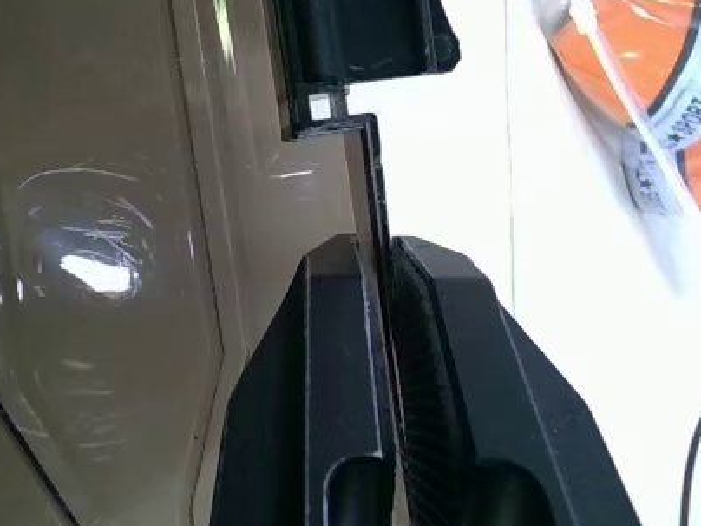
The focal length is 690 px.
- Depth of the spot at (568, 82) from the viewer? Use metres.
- 0.308 metres
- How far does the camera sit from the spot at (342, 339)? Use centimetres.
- 7.2 centimetres
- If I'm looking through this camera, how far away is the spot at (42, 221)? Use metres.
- 0.102 metres
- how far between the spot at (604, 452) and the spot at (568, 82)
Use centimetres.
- 26.9 centimetres
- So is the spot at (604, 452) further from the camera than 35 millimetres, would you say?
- yes
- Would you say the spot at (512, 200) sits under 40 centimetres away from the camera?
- yes
